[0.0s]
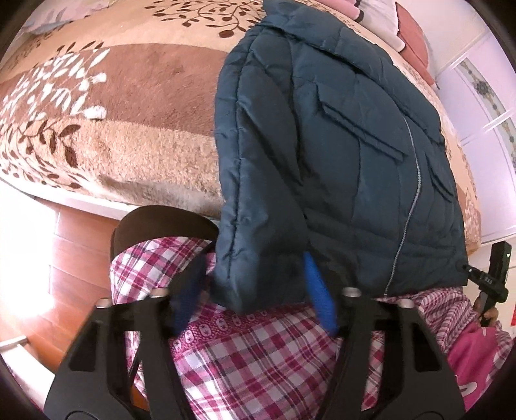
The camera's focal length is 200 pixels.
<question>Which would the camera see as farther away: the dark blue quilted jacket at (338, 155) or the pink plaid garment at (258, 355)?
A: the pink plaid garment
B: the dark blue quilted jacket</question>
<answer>B</answer>
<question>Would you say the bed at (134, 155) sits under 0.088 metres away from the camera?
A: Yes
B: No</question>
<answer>B</answer>
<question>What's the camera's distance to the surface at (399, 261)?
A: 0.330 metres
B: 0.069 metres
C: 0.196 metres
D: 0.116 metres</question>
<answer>C</answer>
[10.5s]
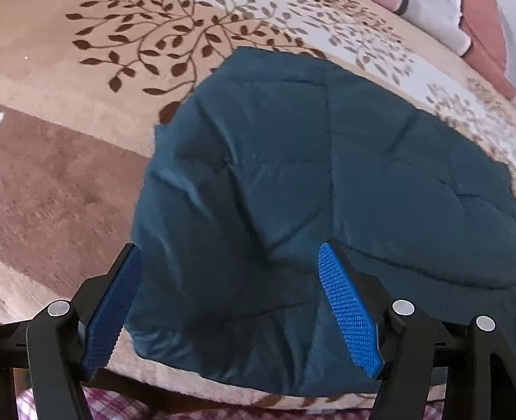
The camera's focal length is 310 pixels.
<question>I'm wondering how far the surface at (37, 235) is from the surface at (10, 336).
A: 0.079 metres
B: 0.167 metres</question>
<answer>B</answer>
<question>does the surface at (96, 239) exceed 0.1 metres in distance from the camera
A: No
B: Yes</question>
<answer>B</answer>
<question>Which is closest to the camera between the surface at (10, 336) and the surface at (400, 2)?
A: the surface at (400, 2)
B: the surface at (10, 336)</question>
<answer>B</answer>
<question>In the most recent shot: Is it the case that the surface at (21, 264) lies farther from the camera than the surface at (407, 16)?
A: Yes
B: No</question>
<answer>B</answer>
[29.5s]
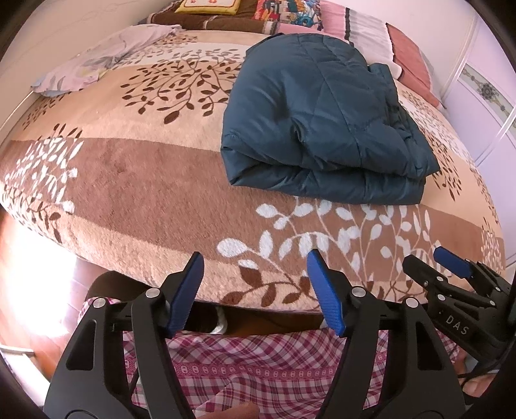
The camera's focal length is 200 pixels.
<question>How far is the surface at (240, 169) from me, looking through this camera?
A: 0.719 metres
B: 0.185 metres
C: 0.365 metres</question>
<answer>B</answer>
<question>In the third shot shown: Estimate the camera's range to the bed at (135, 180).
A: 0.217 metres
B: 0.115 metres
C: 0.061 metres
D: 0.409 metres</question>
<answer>A</answer>
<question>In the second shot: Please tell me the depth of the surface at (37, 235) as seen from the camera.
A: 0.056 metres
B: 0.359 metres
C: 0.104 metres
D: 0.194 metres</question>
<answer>D</answer>
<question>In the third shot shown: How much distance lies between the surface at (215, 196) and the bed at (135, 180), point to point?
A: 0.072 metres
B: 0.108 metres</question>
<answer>B</answer>
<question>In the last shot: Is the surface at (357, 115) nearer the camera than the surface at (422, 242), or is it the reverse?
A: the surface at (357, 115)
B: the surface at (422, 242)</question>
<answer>A</answer>
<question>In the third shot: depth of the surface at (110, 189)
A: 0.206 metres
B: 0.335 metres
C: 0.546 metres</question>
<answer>A</answer>
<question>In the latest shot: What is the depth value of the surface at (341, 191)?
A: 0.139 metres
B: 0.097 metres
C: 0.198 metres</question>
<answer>C</answer>
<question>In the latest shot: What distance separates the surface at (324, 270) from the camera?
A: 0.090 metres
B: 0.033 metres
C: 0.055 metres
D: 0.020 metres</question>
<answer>A</answer>
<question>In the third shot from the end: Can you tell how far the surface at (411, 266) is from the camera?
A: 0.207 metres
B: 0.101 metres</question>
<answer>A</answer>
